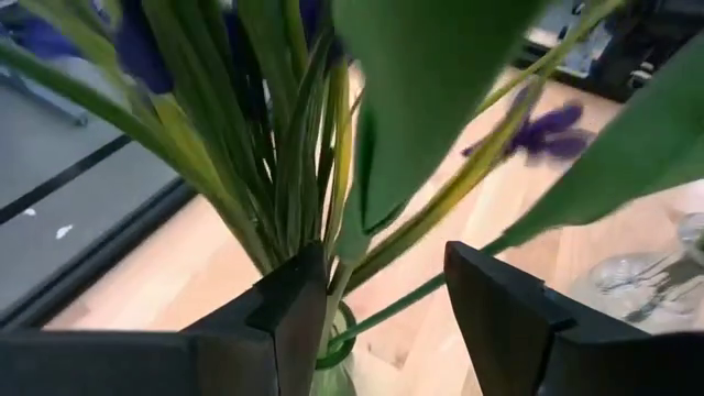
1. From where this photo was taken, how far away is point (x=79, y=322), in centimeters? Answer in a sentence.
I'd estimate 27.8 cm.
2. Next: point (x=458, y=312) or point (x=436, y=367), which is closer to the camera? Answer in a sentence.
Point (x=458, y=312) sits closer.
3. Report the depth value at point (x=230, y=73). (Unit: centimeters) Answer in a sentence.
It's about 8.4 cm away.
